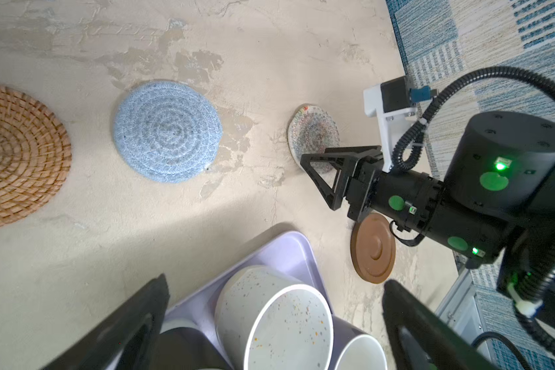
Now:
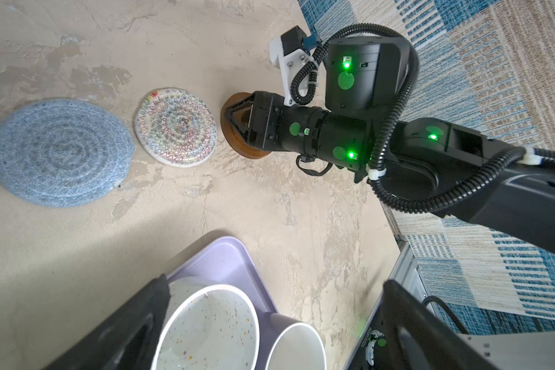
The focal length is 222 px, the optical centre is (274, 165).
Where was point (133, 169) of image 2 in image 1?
[219, 154]
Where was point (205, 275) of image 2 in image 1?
[272, 264]
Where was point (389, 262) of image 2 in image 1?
[446, 284]
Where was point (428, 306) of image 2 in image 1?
[483, 340]
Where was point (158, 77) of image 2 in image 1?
[246, 64]
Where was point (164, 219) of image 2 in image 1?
[241, 205]
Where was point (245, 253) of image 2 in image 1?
[309, 250]
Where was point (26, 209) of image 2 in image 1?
[137, 180]
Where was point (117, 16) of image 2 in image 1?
[215, 1]
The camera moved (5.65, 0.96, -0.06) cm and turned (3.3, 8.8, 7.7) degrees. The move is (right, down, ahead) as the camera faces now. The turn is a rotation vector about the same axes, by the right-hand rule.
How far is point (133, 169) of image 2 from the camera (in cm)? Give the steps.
Same point in image 1: (219, 154)
Lens distortion: small
Without the rotation = (219, 154) rotated by (-3.3, -8.8, -7.7) degrees = (181, 177)
Disparity in x = 181 − 133 = 48 px
Pixels from centre = 181 − 274 = -93 px
Depth = (focal length × move right − pixels from centre × move ahead) ÷ disparity = (222 × 5.65 − (-93) × (-0.06)) ÷ 48 = (1254.3 − 5.58) ÷ 48 = 1248.72 ÷ 48 = 26.0 cm
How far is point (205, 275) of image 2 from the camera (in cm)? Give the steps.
Same point in image 1: (272, 264)
Lens distortion: small, but non-square pixels can throw off triangulation
Depth by eye ≈ 27.6 cm
